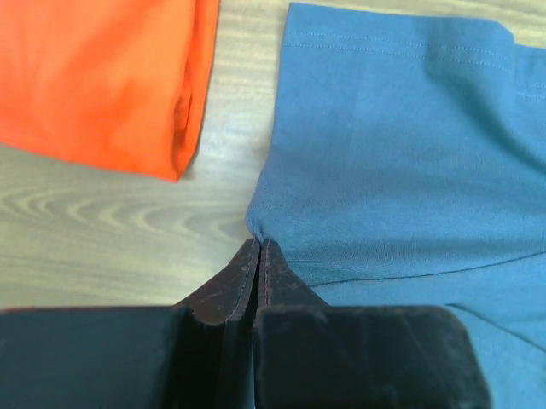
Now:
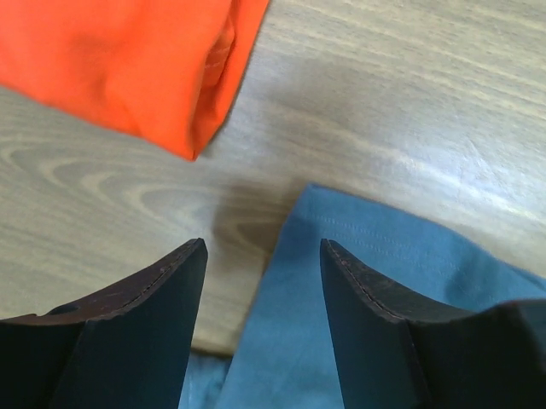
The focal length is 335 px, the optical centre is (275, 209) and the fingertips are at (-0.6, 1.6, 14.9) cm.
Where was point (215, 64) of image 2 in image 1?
[181, 114]
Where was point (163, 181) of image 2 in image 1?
[158, 203]
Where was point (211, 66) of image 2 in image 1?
[178, 115]
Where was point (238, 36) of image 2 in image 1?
[193, 93]
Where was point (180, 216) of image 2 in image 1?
[175, 227]
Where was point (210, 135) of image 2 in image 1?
[186, 162]
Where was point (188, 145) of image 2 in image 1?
[171, 171]
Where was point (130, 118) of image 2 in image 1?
[129, 160]
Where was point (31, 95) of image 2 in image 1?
[58, 157]
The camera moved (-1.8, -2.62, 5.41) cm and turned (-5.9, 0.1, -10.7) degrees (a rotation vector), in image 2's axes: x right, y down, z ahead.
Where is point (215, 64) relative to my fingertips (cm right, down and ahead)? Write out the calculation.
Same point in image 1: (181, 114)
Lens distortion: small
Without the rotation = (181, 114) rotated by (5.9, -0.1, 10.7) degrees = (200, 59)
Disparity in x = 200 - 215 = -15 px
Pixels from centre = 200 - 275 = -75 px
Depth = (focal length * move right - pixels from centre * move ahead) / disparity = (335 * (-1.8) - (-75) * 5.41) / (-15) = (-603 - (-405.75)) / (-15) = -197.25 / (-15) = 13.2 cm
Right of the camera = (x - centre x) * depth / focal length = (215 - 275) * 13.2 / 335 = -2.4 cm
Down from the camera = (y - centre y) * depth / focal length = (64 - 209) * 13.2 / 335 = -5.7 cm
From the fingertips = (right, down, depth) - fingertips = (-2.4, -5.7, 13.2) - (-0.6, 1.6, 14.9) = (-1.8, -7.3, -1.7) cm
Between the fingers? no
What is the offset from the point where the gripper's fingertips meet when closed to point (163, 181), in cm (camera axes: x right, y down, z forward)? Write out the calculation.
Same point in image 1: (158, 203)
Lens distortion: small
Without the rotation = (158, 203) rotated by (5.9, -0.1, 10.7) degrees = (163, 146)
Disparity in y = 146 - 181 = -35 px
Pixels from centre = 146 - 209 = -63 px
Depth = (focal length * move down - pixels from centre * move ahead) / disparity = (335 * (-2.62) - (-63) * 5.41) / (-35) = (-877.7 - (-340.83)) / (-35) = -536.87 / (-35) = 15.3 cm
Right of the camera = (x - centre x) * depth / focal length = (163 - 275) * 15.3 / 335 = -5.1 cm
Down from the camera = (y - centre y) * depth / focal length = (181 - 209) * 15.3 / 335 = -1.3 cm
From the fingertips = (right, down, depth) - fingertips = (-5.1, -1.3, 15.3) - (-0.6, 1.6, 14.9) = (-4.5, -2.9, 0.4) cm
Between the fingers? no
